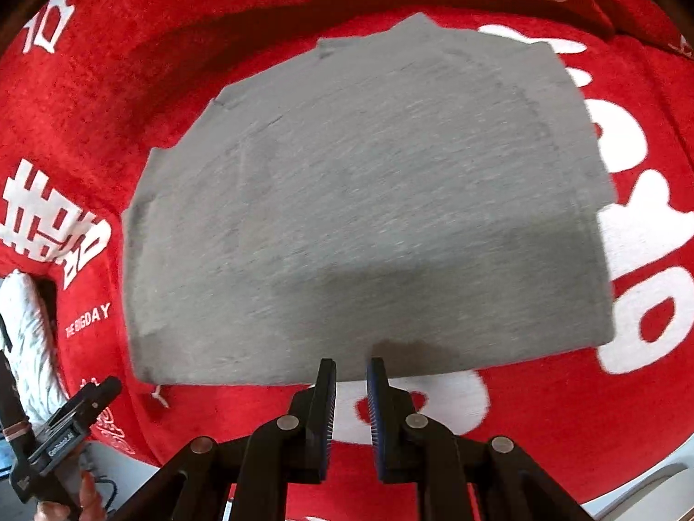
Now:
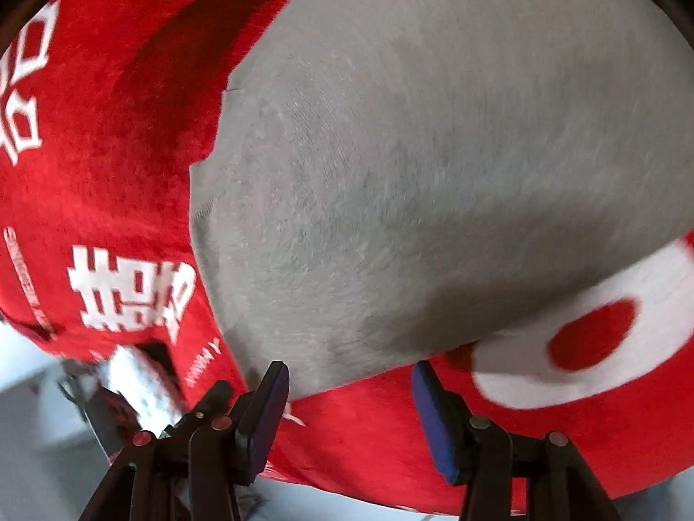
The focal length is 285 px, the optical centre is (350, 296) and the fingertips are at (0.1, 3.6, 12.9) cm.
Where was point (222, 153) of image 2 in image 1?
[183, 157]
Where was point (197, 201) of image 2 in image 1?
[146, 185]
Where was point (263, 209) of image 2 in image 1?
[197, 233]
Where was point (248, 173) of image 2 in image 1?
[197, 196]
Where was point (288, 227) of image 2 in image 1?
[211, 259]
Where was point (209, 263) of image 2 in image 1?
[134, 244]
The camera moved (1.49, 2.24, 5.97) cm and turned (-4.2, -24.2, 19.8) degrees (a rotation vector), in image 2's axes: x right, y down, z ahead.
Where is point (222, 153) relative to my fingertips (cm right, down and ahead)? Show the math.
Same point in image 1: (183, 157)
Lens distortion: too large to triangulate
Depth by eye ~ 24.0 cm
Right of the camera ~ -13.0 cm
Down from the camera ~ -14.4 cm
From the fingertips = (right, down, depth) - fingertips = (-13.0, -14.4, 24.0) - (0.1, 3.6, 12.9) = (-13.1, -18.0, 11.1) cm
Between the fingers? no
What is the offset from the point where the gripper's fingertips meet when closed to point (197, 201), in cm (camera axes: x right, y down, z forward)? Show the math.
Same point in image 1: (146, 185)
Lens distortion: too large to triangulate
Depth by eye ~ 26.8 cm
Right of the camera ~ -16.9 cm
Down from the camera ~ -10.4 cm
From the fingertips = (right, down, depth) - fingertips = (-16.9, -10.4, 26.8) - (0.1, 3.6, 12.9) = (-17.0, -14.0, 13.9) cm
Between the fingers? no
